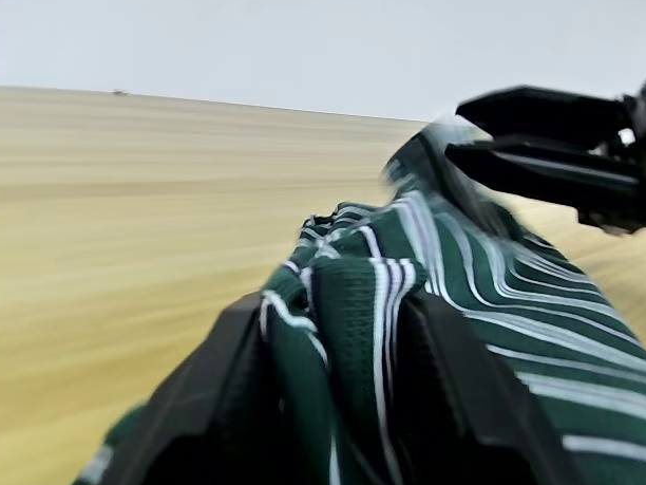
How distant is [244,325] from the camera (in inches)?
2.70

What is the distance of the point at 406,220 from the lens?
0.414ft

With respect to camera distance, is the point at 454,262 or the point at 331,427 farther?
the point at 454,262

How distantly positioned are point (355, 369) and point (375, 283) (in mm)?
20

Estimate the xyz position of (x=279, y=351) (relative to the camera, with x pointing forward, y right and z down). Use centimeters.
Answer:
(6.9, -1.0, 2.4)

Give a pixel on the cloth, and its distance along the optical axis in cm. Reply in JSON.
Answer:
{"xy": [358, 305], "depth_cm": 7.3}

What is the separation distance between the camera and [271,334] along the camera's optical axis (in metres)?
0.071

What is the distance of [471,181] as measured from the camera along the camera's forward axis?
17.5 centimetres

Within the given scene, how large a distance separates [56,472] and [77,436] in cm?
1.1

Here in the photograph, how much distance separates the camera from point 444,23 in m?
0.668

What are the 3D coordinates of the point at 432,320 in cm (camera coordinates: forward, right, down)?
(6.8, 2.4, 1.7)

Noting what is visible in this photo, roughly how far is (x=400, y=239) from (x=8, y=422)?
15.0cm

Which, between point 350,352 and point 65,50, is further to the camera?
point 65,50

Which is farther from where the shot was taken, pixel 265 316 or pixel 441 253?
pixel 441 253

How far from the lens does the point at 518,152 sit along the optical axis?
0.164 m

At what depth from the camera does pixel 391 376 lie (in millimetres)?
69

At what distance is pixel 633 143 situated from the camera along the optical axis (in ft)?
0.523
